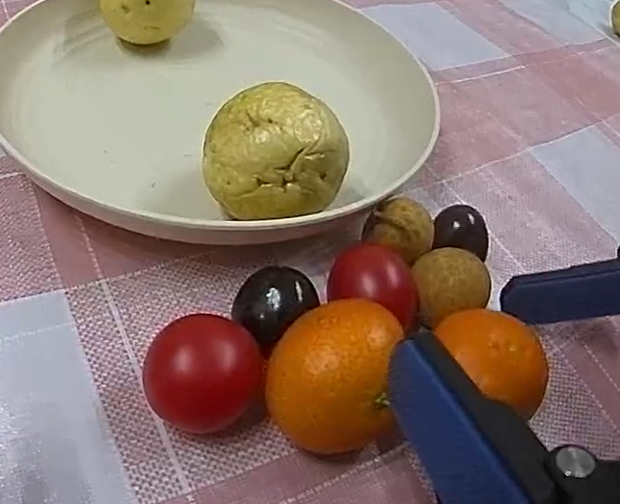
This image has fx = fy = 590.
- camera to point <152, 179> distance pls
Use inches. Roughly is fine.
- about 8 in
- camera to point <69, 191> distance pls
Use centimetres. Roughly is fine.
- about 17 cm
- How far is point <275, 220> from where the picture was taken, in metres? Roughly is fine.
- about 0.18 m
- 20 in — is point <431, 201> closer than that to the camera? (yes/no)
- yes
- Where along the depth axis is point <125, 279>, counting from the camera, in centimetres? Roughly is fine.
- about 19 cm
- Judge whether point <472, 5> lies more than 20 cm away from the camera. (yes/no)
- yes
